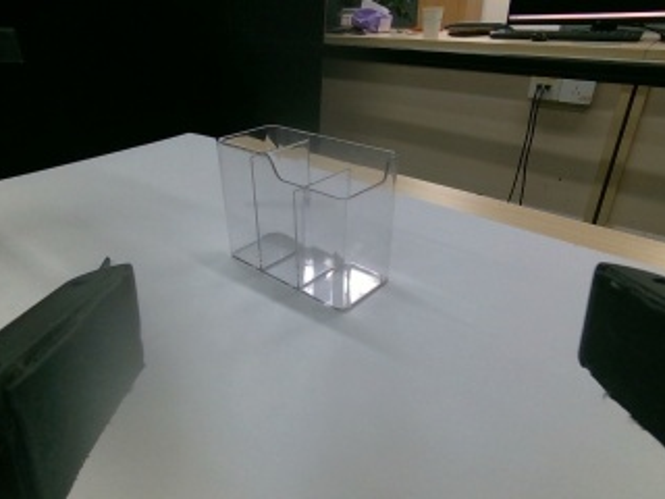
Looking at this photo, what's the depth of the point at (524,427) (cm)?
22.8 centimeters
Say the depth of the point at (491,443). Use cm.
21.9 centimeters
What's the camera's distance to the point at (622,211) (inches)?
54.1 inches
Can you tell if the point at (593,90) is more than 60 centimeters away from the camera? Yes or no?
yes
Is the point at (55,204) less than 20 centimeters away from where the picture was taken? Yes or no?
no
